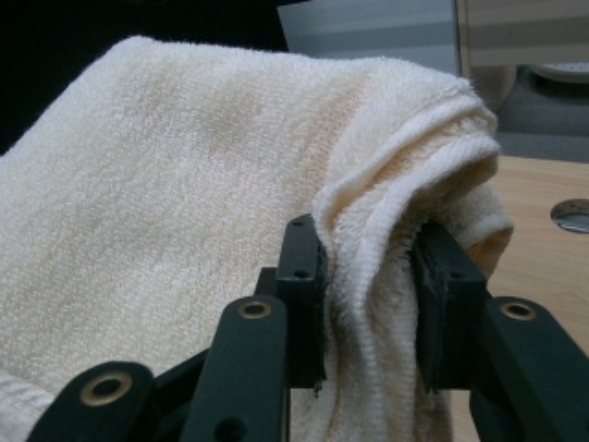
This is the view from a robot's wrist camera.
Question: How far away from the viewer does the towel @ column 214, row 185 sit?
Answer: 4.0 inches

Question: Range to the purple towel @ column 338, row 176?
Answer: I can't answer that: there isn't a purple towel in the photo.

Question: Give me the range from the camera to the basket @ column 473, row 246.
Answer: No basket in view, so I can't say.

